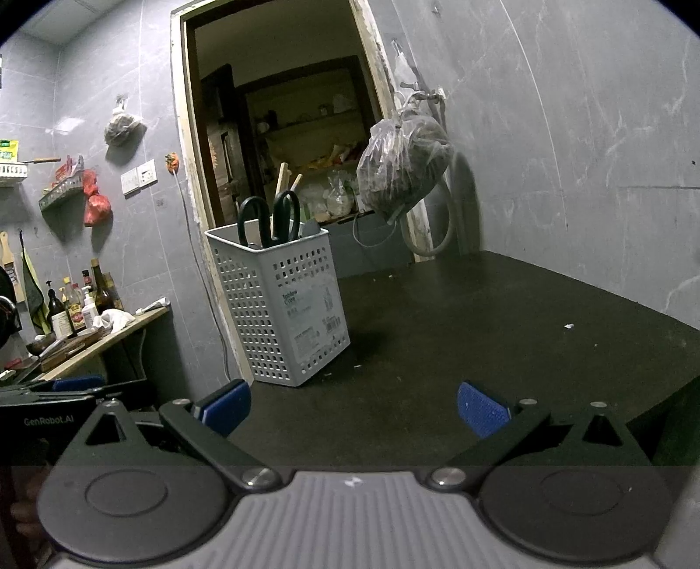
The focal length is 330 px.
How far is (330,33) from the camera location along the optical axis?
1.667 metres

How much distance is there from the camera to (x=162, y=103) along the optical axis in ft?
2.963

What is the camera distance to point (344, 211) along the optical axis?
2.283 m

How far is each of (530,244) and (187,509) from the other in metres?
0.673

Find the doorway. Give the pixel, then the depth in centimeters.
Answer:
[281,143], 213.7 centimeters

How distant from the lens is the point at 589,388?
0.200 m

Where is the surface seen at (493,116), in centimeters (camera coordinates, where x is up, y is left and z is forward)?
(39.8, -28.9, 55.4)

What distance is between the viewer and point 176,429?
7.0 centimetres

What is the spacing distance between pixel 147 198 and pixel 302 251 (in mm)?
1051

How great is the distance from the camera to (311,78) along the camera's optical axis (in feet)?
6.578

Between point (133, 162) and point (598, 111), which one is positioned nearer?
point (598, 111)

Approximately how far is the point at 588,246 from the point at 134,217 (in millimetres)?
1377

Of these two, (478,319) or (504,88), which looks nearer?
(478,319)

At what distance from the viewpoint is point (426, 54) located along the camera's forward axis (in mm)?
758

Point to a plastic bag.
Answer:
(403, 169)

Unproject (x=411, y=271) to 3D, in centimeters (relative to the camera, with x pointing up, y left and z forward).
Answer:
(8.2, -13.2, 76.3)

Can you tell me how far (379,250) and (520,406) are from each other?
1.353 meters

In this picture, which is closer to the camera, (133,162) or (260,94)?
(133,162)

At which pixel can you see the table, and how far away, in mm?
(502,316), 379 mm

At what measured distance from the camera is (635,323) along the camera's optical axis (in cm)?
25.9
